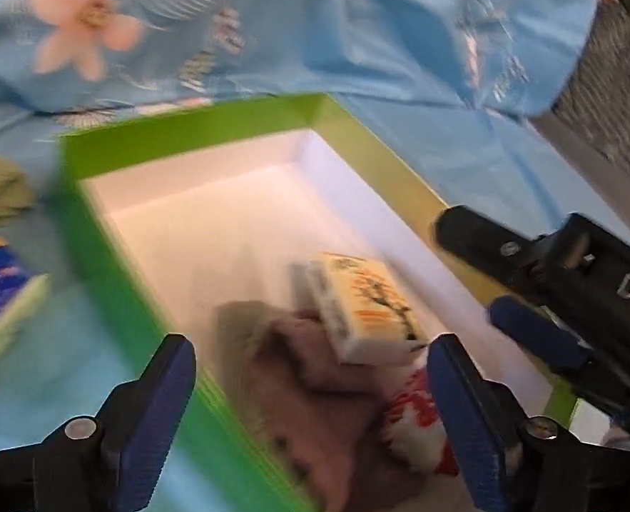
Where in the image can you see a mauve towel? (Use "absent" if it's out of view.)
(311, 381)
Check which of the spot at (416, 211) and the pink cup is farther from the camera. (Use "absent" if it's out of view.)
absent
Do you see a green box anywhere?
Yep
